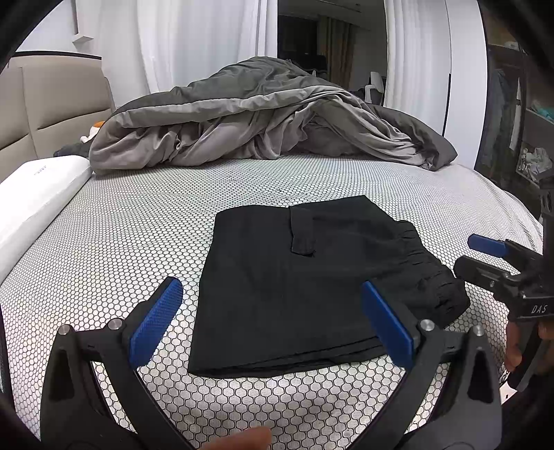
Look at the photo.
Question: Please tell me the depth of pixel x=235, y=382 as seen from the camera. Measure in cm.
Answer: 15.9 cm

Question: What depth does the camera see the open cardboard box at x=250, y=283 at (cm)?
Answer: Open cardboard box not visible

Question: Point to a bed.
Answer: x=139, y=215

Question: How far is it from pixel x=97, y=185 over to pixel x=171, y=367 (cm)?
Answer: 66.9 cm

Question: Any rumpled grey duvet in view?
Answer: Yes

